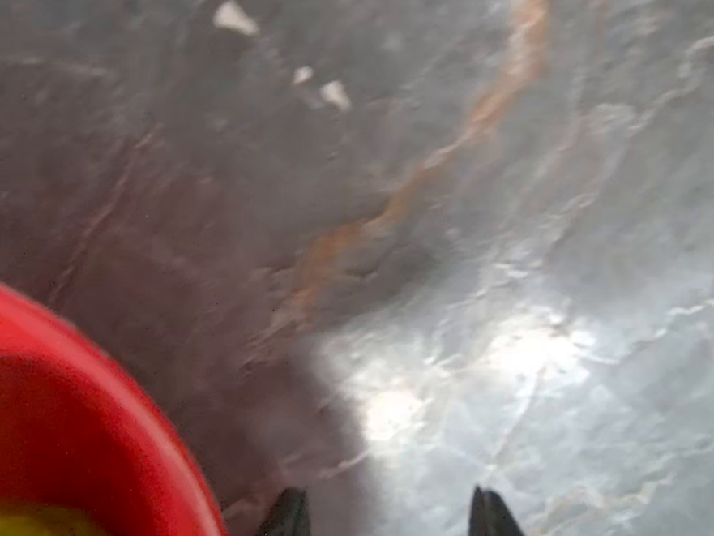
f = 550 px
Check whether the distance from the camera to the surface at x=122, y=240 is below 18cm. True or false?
true
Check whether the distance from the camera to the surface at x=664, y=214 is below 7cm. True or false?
false
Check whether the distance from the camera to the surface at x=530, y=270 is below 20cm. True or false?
true
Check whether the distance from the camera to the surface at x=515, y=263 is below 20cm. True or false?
true
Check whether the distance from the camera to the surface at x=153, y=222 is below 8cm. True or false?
false
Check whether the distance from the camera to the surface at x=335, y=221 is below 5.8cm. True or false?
false
